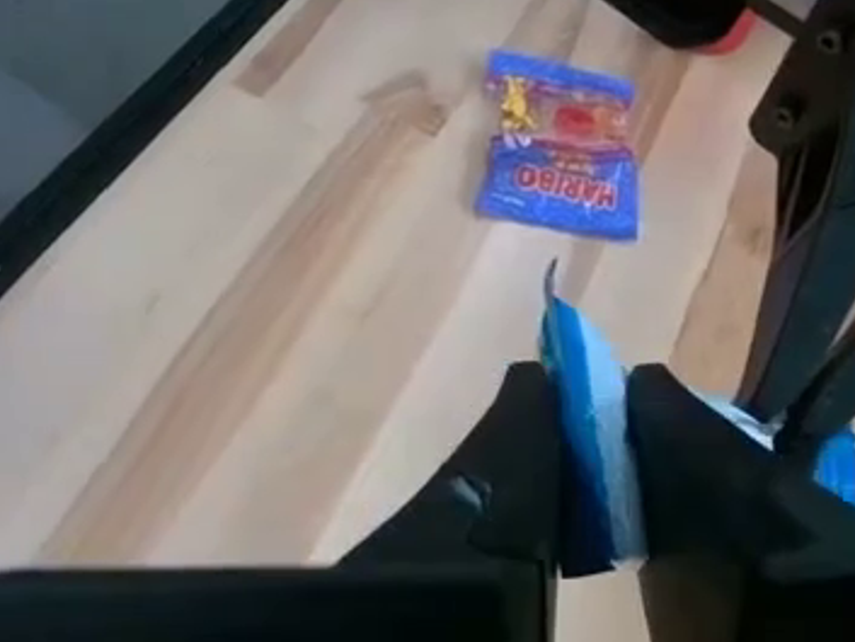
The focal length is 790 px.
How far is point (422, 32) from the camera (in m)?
0.38
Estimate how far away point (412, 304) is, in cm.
31.2
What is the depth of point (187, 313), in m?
0.29
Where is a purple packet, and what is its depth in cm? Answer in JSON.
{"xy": [565, 144], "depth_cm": 36.2}
